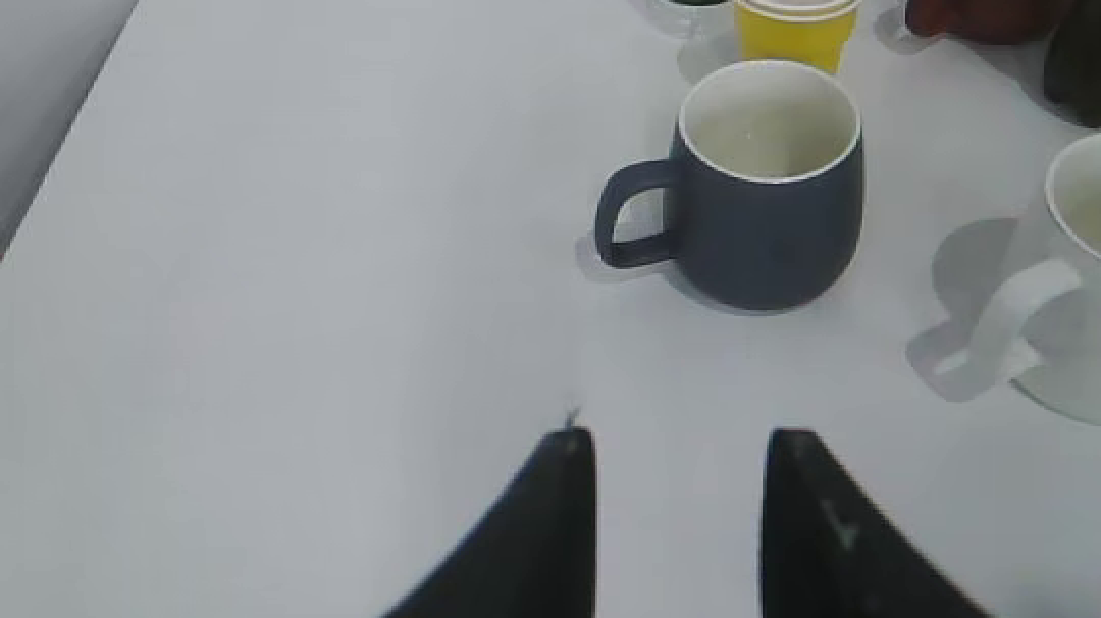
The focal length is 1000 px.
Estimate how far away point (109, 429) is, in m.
0.414
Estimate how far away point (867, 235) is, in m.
0.481
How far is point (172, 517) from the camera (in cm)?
38.6
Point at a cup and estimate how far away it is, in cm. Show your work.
Pixel: (741, 237)
Endpoints: (705, 292), (780, 62)
Apparent size = √((780 − 705)² + (292 − 62)²) = 242 px
Actual size ≈ 10.8 cm
Distance from the camera = focal length × actual size ÷ apparent size = 1000 × 10.8 ÷ 242 = 44.6 cm
